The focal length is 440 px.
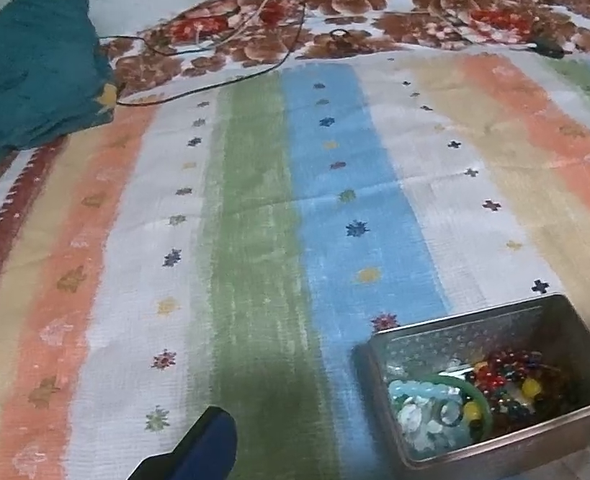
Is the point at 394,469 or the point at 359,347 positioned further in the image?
the point at 359,347

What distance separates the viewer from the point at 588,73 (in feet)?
2.27

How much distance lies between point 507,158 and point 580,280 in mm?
201

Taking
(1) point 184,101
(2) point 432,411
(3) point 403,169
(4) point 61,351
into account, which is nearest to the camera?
(2) point 432,411

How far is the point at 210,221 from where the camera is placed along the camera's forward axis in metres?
0.47

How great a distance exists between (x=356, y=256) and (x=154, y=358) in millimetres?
203

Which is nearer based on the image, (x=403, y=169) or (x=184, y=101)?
(x=403, y=169)

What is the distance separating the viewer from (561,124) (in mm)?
545

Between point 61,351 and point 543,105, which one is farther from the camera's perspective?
point 543,105

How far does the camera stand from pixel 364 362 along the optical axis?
32.2 cm

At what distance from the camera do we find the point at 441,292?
360 millimetres

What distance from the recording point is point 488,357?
11.58 inches

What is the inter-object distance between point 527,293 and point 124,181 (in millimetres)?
505

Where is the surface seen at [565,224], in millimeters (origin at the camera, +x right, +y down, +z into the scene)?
(274, -22, 393)

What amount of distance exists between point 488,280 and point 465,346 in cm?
10.0

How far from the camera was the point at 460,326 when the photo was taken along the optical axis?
0.27 metres

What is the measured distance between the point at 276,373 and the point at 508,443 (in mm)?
178

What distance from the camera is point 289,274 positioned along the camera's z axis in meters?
0.40

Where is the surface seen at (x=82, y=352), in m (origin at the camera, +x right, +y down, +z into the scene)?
(-0.202, 0.094, 0.368)

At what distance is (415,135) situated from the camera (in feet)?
1.80

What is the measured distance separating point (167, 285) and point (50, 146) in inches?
19.81

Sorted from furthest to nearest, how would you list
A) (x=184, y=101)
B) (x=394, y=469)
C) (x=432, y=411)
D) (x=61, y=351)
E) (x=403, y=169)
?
(x=184, y=101), (x=403, y=169), (x=61, y=351), (x=432, y=411), (x=394, y=469)

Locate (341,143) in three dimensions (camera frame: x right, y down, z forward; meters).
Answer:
(0.055, -0.124, 0.556)
